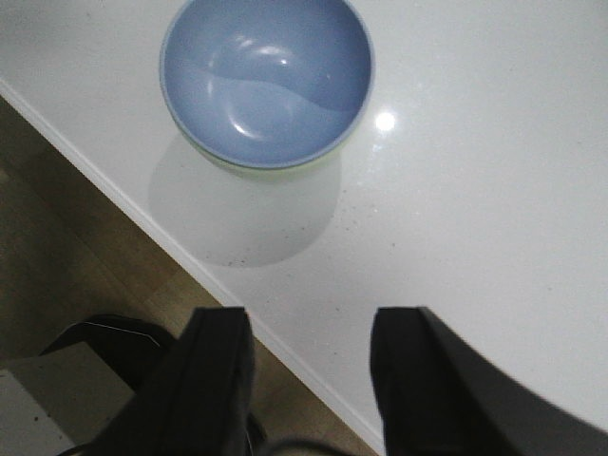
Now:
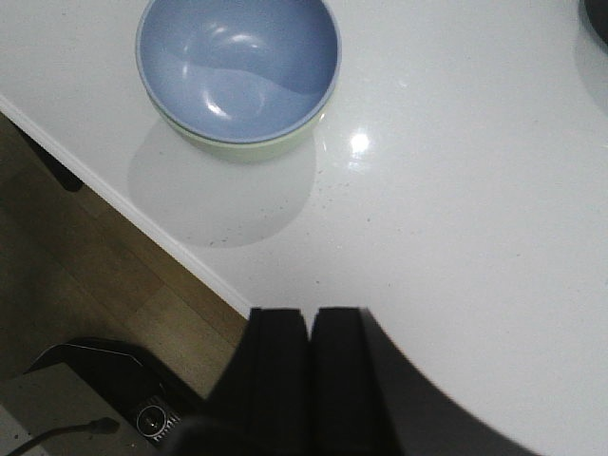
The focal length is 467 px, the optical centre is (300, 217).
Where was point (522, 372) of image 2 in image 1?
hidden
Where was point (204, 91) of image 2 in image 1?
[229, 104]
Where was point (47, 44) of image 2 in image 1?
[71, 46]
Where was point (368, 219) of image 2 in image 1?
[392, 245]
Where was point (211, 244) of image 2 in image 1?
[231, 265]
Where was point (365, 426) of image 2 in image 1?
on the gripper
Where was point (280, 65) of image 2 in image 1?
[308, 78]
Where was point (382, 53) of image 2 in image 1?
[415, 64]
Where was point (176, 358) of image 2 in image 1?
hidden
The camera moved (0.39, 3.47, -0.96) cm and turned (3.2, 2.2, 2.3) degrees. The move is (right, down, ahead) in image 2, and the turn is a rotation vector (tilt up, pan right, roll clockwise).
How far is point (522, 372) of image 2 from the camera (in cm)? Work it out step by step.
Same point in image 1: hidden, so can't triangulate
Estimated depth ≈ 31.1 cm
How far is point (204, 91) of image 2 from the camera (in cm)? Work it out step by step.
Same point in image 1: (229, 104)
Lens distortion: small
With the camera's turn undone = (229, 104) rotated by (-3.2, -2.2, -2.3) degrees = (208, 134)
Disparity in y = 134 - 91 = 43 px
Pixels from centre = 134 - 217 = -83 px
Depth = (focal length * move down - pixels from centre * move ahead) / disparity = (467 * 3.47 - (-83) * (-0.96)) / 43 = (1620.49 - 79.68) / 43 = 1540.81 / 43 = 35.8 cm
